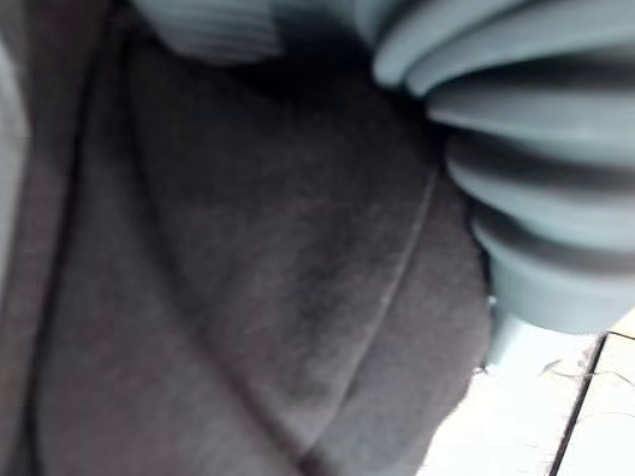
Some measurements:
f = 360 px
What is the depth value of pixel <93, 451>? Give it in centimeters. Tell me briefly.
From where the picture was taken, pixel <93, 451> is about 8.4 centimeters away.

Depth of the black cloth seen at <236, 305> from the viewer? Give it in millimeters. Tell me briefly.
The distance between the lens and the black cloth seen at <236, 305> is 88 millimeters.

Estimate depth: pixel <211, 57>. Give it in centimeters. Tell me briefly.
The range from the camera to pixel <211, 57> is 9.9 centimeters.

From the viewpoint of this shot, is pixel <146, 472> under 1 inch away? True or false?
false

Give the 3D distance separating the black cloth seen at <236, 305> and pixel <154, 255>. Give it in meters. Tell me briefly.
The distance separating the black cloth seen at <236, 305> and pixel <154, 255> is roughly 0.023 meters.

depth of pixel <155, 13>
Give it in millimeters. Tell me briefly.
Along the camera's viewing axis, pixel <155, 13> is 93 millimeters out.

